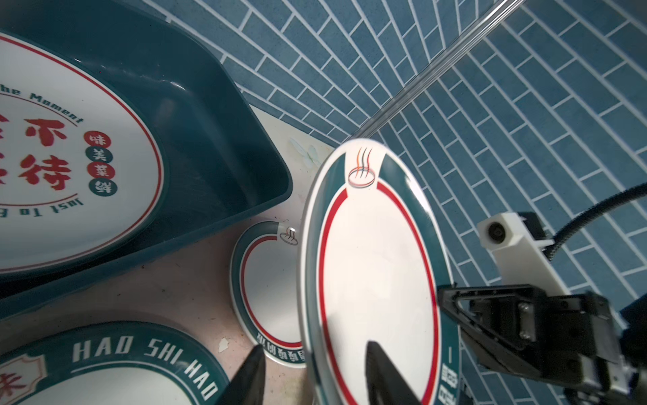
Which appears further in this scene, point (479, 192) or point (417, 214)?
point (479, 192)

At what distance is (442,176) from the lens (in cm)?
65.7

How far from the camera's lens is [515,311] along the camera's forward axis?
17.5 cm

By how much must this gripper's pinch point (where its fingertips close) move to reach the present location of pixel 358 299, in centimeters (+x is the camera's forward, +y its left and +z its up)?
(3.1, -2.5, 1.1)

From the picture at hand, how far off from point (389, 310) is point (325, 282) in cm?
7.0

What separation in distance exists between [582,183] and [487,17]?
0.44m

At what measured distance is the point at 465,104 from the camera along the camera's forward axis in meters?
0.62

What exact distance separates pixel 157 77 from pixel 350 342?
15.07 inches

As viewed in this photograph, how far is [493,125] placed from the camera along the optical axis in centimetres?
58.6

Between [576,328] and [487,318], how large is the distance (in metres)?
0.05

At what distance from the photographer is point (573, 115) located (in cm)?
50.2

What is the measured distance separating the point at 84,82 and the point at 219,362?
0.912 ft

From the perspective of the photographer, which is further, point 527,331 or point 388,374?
point 527,331

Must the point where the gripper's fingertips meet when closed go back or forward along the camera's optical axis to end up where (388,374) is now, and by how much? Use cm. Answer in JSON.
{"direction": "back", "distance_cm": 2.1}

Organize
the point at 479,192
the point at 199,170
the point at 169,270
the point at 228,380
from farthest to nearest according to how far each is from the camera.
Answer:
the point at 479,192, the point at 199,170, the point at 169,270, the point at 228,380

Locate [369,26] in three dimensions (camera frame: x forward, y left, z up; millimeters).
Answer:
(476, -115, 382)

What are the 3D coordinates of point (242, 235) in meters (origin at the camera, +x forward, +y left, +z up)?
(0.277, 0.089, -0.016)

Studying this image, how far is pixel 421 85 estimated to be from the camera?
2.223ft

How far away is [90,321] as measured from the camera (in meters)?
0.17

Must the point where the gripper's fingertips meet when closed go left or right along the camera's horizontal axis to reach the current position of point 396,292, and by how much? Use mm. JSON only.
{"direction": "right", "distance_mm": 59}

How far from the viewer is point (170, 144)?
28.3 cm

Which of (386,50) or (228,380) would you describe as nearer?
(228,380)

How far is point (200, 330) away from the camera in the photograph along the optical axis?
214 mm

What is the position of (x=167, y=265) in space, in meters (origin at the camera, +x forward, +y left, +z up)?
(0.220, 0.143, -0.039)

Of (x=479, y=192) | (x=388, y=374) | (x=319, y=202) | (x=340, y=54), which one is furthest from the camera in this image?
(x=479, y=192)

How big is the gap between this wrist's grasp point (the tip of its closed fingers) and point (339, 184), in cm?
7.8

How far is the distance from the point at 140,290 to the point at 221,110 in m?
0.25
